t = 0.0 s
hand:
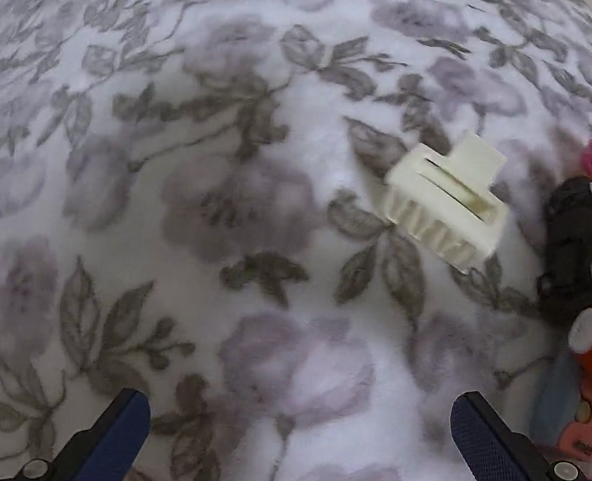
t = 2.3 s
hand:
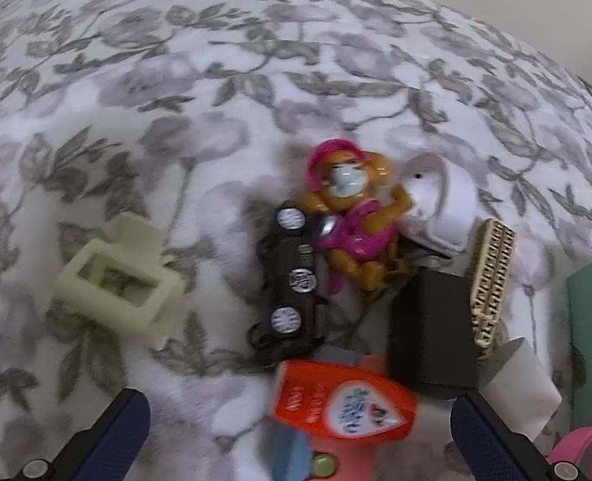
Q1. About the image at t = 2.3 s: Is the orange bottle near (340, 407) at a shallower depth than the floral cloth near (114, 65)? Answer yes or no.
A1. Yes

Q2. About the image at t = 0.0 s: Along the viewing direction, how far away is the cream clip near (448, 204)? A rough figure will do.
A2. 13cm

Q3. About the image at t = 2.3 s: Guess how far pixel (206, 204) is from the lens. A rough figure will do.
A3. 19cm

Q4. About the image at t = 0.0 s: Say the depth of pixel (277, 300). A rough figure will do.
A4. 15cm

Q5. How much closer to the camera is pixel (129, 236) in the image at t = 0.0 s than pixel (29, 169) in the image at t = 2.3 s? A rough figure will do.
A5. 3cm

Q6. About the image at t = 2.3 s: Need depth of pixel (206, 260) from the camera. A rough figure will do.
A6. 17cm

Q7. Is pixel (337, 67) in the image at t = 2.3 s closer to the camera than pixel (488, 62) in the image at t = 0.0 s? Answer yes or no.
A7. No

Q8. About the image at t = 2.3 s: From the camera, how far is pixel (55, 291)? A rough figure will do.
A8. 13cm

